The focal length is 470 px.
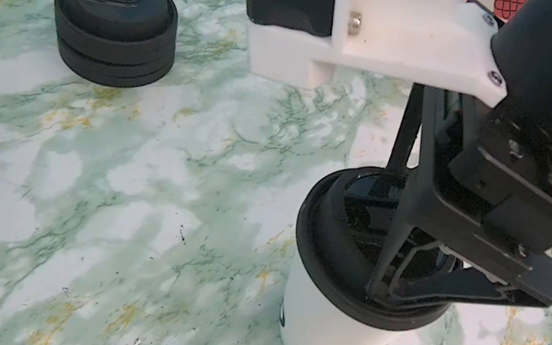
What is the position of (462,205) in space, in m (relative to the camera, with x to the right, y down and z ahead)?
(0.060, 0.010, 0.140)

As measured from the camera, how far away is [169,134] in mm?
394

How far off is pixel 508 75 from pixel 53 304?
0.908 feet

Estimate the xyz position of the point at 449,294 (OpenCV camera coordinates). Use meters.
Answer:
(0.073, 0.047, 0.185)

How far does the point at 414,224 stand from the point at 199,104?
0.302m

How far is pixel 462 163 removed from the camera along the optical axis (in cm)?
13.2

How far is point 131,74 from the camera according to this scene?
40.1 centimetres

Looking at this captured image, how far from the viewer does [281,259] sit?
348 mm

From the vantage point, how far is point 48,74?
0.402 metres

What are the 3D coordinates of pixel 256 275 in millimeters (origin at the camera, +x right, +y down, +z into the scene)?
(-10, 67, 337)

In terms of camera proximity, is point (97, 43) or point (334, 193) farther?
point (97, 43)

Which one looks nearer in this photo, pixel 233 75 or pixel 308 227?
pixel 308 227

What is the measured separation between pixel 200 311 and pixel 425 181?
8.32 inches

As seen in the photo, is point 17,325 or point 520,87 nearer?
point 520,87

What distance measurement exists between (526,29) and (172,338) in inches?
10.06

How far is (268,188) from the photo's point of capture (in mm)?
384

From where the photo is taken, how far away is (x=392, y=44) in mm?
154

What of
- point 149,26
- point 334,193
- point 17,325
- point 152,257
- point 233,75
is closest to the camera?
point 334,193

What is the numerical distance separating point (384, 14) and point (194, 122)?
27.0 cm

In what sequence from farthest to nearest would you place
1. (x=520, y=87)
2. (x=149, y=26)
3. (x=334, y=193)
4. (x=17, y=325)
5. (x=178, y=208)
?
(x=149, y=26) → (x=178, y=208) → (x=17, y=325) → (x=334, y=193) → (x=520, y=87)

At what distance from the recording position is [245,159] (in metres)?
0.395

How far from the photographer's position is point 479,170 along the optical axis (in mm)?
130

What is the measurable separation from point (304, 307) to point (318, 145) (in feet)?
0.641
